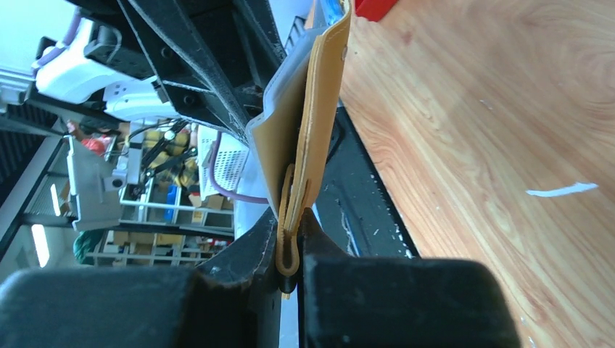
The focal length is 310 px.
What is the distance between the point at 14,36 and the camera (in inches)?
23.94

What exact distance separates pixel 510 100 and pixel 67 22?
766 millimetres

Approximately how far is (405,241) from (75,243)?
500.1 cm

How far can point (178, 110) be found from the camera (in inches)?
7.59

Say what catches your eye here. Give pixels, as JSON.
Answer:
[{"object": "card holder", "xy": [319, 109]}]

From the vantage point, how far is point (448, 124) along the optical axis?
9.88 inches

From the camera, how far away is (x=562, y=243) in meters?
0.166

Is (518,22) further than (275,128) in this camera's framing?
Yes

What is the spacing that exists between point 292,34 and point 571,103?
23.58 inches

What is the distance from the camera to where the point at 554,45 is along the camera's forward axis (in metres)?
0.185

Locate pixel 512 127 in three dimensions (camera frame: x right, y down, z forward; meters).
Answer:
(0.136, -0.029, 0.201)

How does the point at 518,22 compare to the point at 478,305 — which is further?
the point at 518,22

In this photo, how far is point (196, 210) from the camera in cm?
435.1

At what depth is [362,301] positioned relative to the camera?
1.24 inches

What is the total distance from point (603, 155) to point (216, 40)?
208 mm

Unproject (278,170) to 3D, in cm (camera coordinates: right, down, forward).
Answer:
(-0.9, -0.1, 10.7)

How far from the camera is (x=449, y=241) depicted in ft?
0.766

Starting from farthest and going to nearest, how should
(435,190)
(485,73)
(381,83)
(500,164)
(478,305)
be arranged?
(381,83), (435,190), (485,73), (500,164), (478,305)
